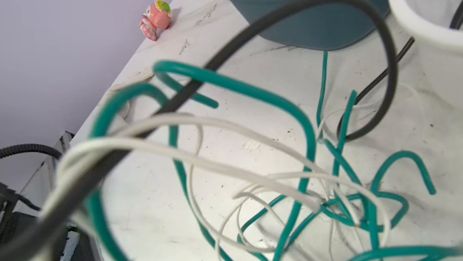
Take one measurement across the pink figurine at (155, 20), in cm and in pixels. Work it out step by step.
Actual size ≈ 6.1 cm
Edges: (143, 33), (169, 6)
Apparent size = √((169 − 143)² + (33 − 6)²) = 37 px
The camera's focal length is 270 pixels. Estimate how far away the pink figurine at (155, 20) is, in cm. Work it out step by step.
Distance from the camera = focal length × actual size ÷ apparent size = 270 × 6.1 ÷ 37 = 44.5 cm
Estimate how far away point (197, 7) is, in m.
0.43
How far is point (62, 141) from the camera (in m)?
0.53
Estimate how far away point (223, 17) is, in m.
0.36
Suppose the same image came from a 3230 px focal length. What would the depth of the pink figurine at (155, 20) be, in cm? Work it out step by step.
Distance from the camera = focal length × actual size ÷ apparent size = 3230 × 6.1 ÷ 37 = 532.5 cm
